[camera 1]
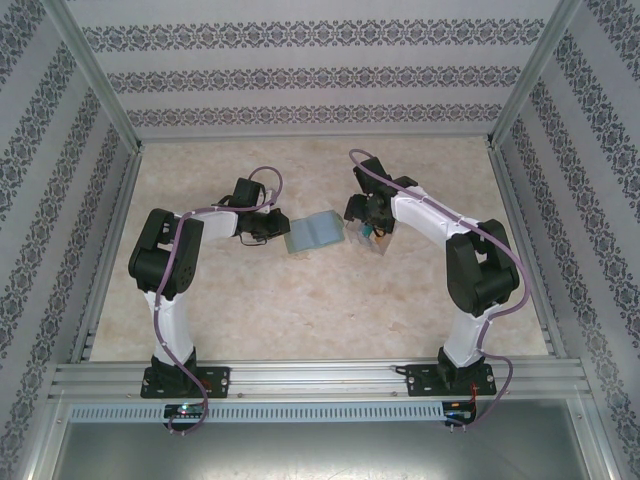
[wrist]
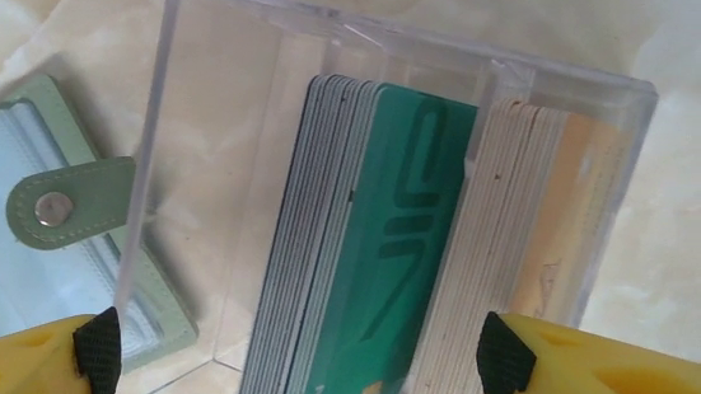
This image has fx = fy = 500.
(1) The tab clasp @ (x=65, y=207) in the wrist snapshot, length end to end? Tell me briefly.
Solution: I make the tab clasp @ (x=65, y=207) in the wrist snapshot about 1.5 inches.
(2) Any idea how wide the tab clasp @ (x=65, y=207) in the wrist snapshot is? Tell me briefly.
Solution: roughly 0.9 inches
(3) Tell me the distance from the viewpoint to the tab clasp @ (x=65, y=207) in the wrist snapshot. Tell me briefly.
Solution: It's 5.8 inches away.
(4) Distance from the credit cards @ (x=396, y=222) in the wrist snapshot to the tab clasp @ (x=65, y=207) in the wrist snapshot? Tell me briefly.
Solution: Roughly 3.8 inches.
